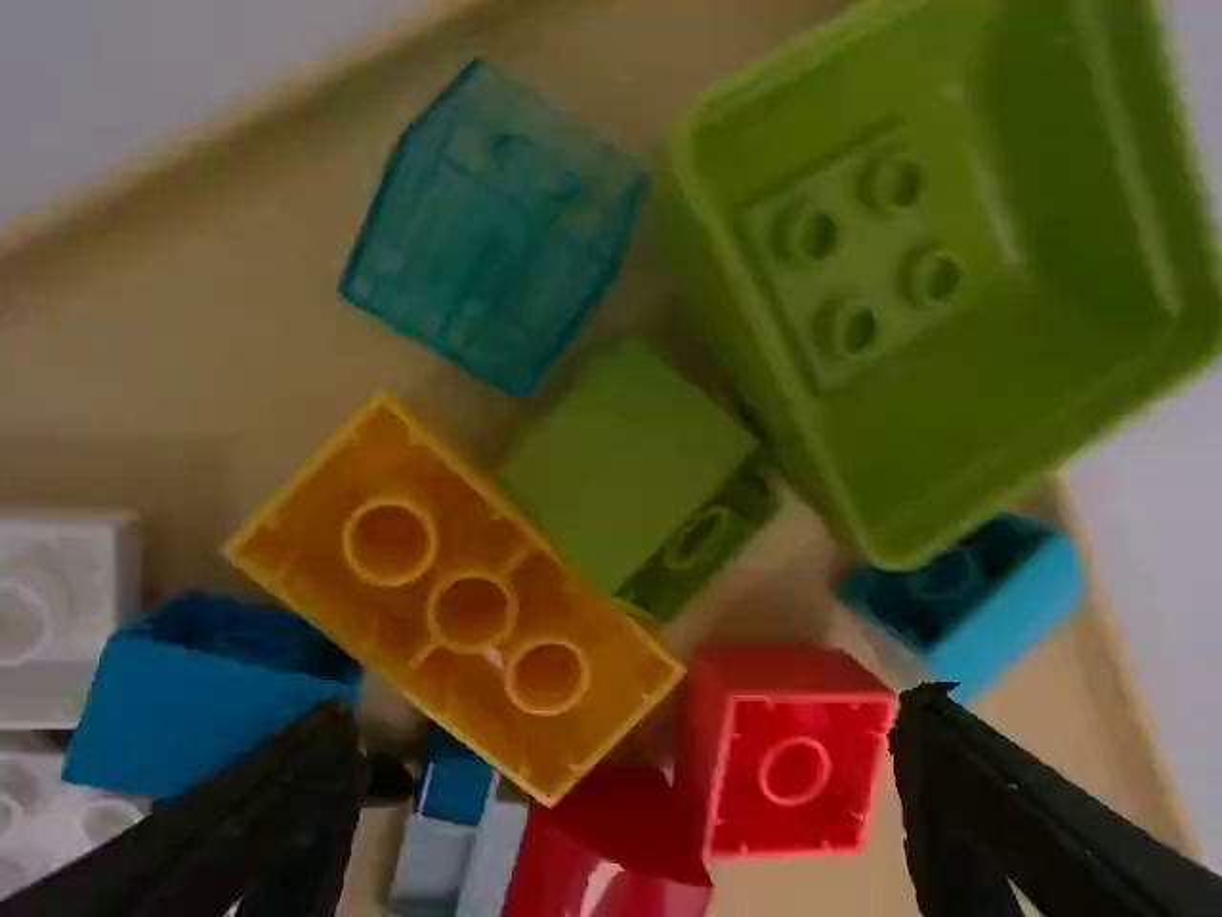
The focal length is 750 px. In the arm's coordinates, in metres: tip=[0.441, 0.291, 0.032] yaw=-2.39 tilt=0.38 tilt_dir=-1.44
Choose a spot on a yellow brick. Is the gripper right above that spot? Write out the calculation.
Yellow brick: at (459, 597)
Going straight down, the gripper lands at: (590, 650)
Error right in the image ≈ -0.021 m
Error up in the image ≈ 0.010 m
Image right, in the arm's axes = (cos(yaw), sin(yaw)) = (cos(-2.39), sin(-2.39)) = (-0.731, -0.683)
Image up, in the arm's axes = (-sin(yaw), cos(yaw)) = (0.683, -0.731)
Move = error right × image right + error up × image up = -0.021 × (-0.731, -0.683) + 0.010 × (0.683, -0.731) = (0.022, 0.007) m
Goal = tip + move = (0.441, 0.291) + (0.022, 0.007) = (0.463, 0.298) m
Length of the move = √(0.022² + 0.007²) = 0.023 m
Lined up (within 0.02 m)? 0.023 ≥ 0.02, so no
